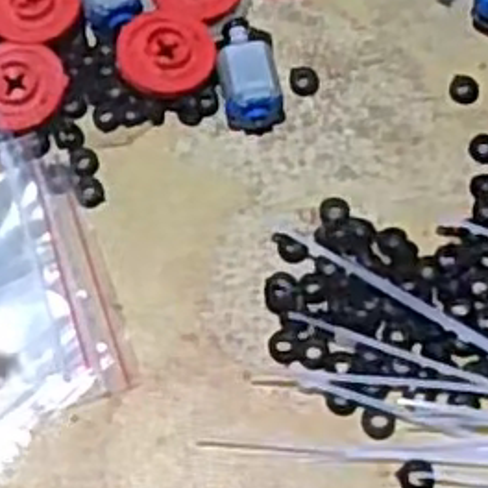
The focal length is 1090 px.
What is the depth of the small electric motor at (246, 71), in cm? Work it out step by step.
Endpoints: (237, 21), (260, 135)
Physical span ≈ 3.9 cm
Span in pixels = √((260 - 237)² + (135 - 21)²) = 116 px
Distance from the camera = focal length × physical span / span in pixels = 1090 × 3.9 / 116 = 36.6 cm
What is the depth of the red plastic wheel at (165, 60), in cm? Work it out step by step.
Endpoints: (115, 55), (216, 55)
Physical span ≈ 3.4 cm
Span in pixels = 216 - 115 = 101 px
Distance from the camera = focal length × physical span / span in pixels = 1090 × 3.4 / 101 = 36.7 cm
